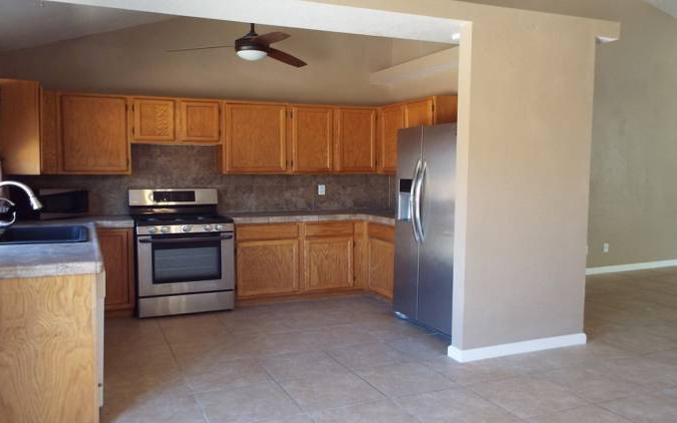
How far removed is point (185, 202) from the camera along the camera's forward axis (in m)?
5.51

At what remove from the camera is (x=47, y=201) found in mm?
4720

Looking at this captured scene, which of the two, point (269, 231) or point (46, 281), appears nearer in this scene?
point (46, 281)

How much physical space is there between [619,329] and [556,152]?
1726 millimetres

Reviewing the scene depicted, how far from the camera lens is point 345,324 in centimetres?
474

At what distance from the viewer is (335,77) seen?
20.4ft

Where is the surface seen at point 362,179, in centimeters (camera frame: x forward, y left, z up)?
(645, -28, 38)

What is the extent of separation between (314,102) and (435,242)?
2.51 m

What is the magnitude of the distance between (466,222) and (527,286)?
74 cm

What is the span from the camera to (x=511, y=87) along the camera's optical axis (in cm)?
390

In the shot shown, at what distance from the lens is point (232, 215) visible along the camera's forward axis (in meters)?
5.44

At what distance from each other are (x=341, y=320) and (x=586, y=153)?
239cm

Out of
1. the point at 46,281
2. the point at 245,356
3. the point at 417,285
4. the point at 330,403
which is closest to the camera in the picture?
the point at 46,281

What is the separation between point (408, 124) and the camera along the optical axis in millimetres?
5524

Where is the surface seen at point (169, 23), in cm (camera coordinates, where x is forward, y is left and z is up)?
(538, 165, 185)

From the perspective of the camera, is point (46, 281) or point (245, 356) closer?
point (46, 281)

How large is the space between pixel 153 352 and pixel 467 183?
251 centimetres

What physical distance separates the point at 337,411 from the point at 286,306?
7.64ft

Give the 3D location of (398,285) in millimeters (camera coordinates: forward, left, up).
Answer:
(4893, -522, -649)

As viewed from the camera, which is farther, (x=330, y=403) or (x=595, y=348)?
(x=595, y=348)

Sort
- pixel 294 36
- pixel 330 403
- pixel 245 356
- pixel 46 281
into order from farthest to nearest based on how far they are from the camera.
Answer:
pixel 294 36 > pixel 245 356 > pixel 330 403 > pixel 46 281

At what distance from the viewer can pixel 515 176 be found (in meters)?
3.95

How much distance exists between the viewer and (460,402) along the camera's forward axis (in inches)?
126
